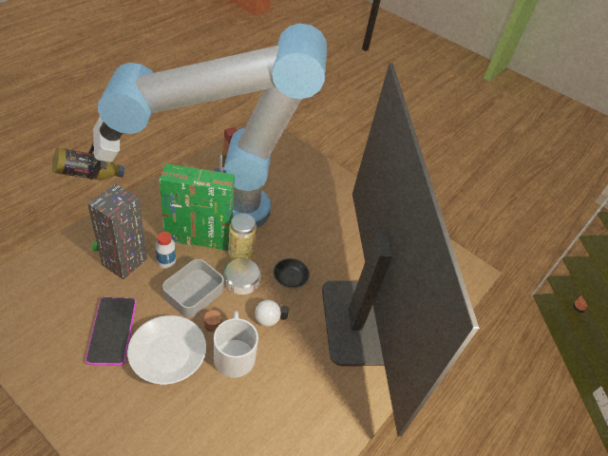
In the comparison between the can at 241,275 and the spot at pixel 571,419, the closer to the camera is the can at 241,275.
In camera coordinates, the cylinder at 212,320 has a depth of 117 cm.
A straight line from the cylinder at 212,320 to the can at 241,275 would be 13 cm long.
The bottle at 82,164 lies at roughly 131 cm from the camera.
Of the box at 119,230 and the spot at pixel 203,159, the more remote from the camera is the spot at pixel 203,159.
The spot at pixel 255,139 has a depth from the camera of 120 cm.
